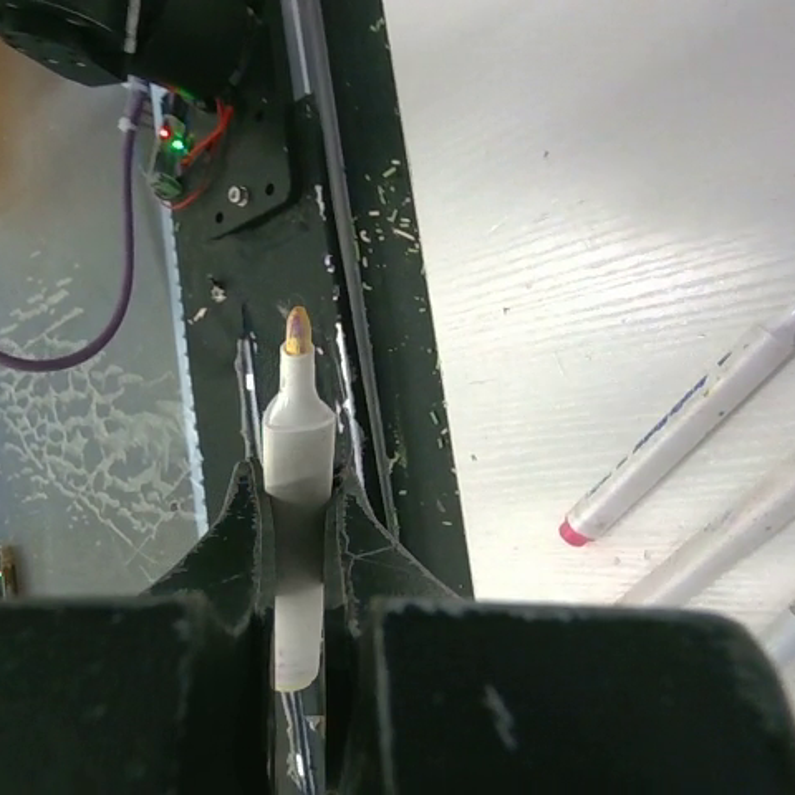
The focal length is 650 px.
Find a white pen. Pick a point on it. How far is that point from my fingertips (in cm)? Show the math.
Where the fingertips would meet: at (304, 472), depth ≈ 14.9 cm
White pen: at (764, 348), depth ≈ 18.7 cm
Forward = object depth - fingertip depth = 18.7 - 14.9 = 3.8 cm
Right of the fingertips ≈ 13.4 cm
Down from the fingertips ≈ -3.2 cm
Total distance = √(forward² + right² + down²) = √(3.8² + 13.4² + (-3.2)²) = 14.3 cm
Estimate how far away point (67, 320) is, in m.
0.482
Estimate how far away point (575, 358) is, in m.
0.233
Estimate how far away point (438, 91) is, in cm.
27.1
